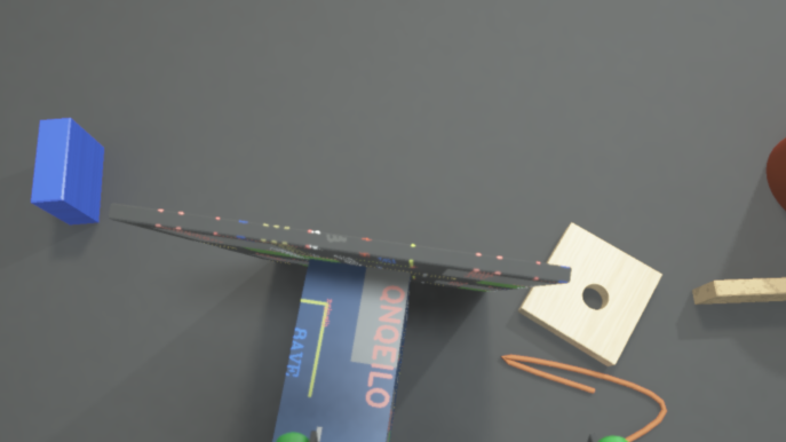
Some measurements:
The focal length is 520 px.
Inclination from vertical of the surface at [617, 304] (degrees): 90
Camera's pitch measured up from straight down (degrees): 21
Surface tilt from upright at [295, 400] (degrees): 90
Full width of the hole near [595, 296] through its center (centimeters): 1.8
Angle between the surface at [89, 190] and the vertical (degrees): 0
